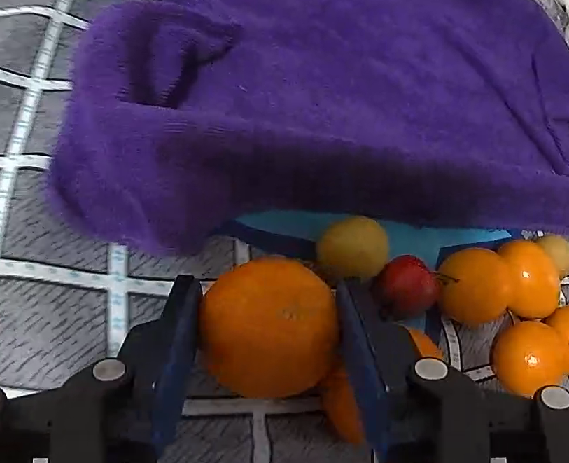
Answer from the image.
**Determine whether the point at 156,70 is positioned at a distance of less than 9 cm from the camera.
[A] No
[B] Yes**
A

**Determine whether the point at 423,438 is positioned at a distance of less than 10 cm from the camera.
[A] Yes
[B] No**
A

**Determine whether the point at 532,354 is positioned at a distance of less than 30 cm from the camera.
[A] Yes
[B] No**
A

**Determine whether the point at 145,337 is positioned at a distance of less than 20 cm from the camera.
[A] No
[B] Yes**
B

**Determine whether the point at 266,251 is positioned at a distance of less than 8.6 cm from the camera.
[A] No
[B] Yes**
A

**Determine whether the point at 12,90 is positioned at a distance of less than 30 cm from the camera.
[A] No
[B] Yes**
B

